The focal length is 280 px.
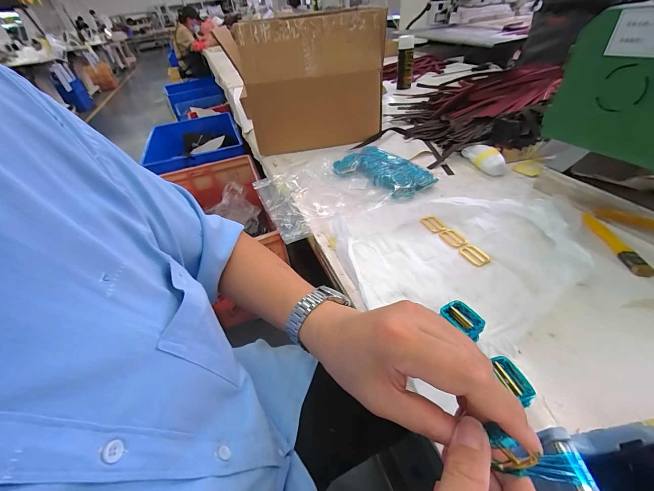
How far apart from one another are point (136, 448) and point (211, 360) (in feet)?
0.236

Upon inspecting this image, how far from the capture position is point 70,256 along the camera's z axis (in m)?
0.163

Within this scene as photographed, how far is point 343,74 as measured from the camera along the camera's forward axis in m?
0.766

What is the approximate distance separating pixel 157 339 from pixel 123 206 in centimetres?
10.3

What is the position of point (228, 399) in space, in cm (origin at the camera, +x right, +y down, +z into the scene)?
(-8.7, 13.6, 25.0)

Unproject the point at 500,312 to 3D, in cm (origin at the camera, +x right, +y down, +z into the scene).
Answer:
(23.2, 8.9, 37.6)

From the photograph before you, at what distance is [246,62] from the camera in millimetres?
739

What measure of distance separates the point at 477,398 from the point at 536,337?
0.259 m

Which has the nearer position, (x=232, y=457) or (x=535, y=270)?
(x=232, y=457)

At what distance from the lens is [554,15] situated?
1.156 metres

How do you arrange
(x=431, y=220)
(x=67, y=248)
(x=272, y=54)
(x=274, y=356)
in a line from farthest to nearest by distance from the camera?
1. (x=272, y=54)
2. (x=431, y=220)
3. (x=274, y=356)
4. (x=67, y=248)

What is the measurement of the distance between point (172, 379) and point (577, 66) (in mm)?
559

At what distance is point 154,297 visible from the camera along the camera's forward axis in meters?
0.208

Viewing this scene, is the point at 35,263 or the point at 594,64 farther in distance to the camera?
the point at 594,64

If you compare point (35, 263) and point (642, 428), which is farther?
point (642, 428)

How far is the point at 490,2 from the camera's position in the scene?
5.962ft

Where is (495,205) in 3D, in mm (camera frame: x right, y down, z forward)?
(324, -77, 539)

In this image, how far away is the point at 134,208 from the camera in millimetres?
222

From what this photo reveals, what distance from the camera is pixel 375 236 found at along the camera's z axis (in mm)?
513

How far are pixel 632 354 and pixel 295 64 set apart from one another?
0.840 m

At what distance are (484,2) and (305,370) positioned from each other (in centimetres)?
249.9

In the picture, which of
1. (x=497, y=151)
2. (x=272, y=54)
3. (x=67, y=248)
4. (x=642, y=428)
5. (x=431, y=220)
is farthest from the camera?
(x=272, y=54)

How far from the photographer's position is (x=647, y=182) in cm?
45.4
